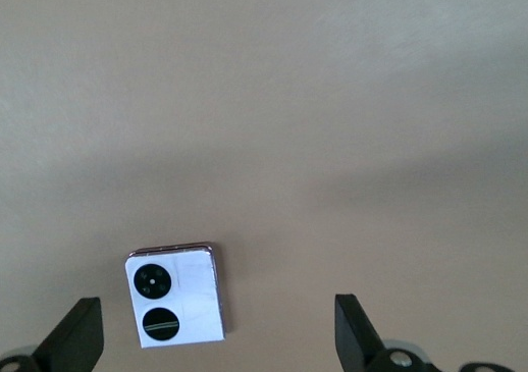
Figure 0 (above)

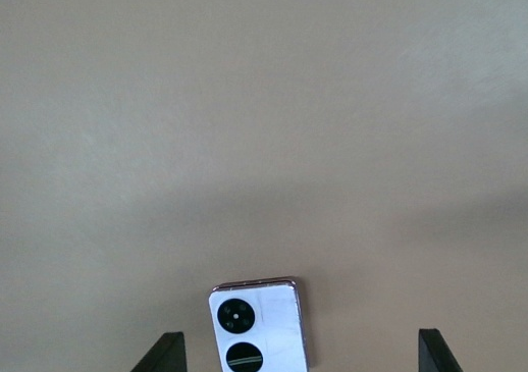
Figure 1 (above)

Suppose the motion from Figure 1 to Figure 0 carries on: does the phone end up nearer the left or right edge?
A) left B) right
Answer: A)
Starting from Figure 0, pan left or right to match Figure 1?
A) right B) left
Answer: B)
